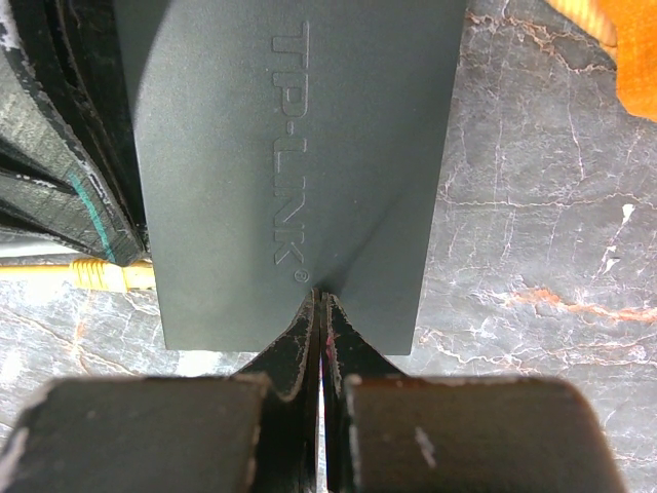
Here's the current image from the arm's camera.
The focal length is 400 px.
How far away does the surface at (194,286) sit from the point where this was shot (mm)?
151
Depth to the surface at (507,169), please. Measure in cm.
15.9
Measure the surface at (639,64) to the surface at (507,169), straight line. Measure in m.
0.052
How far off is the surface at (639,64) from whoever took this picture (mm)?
117
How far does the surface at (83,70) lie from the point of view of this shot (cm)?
12.4
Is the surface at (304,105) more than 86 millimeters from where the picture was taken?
yep
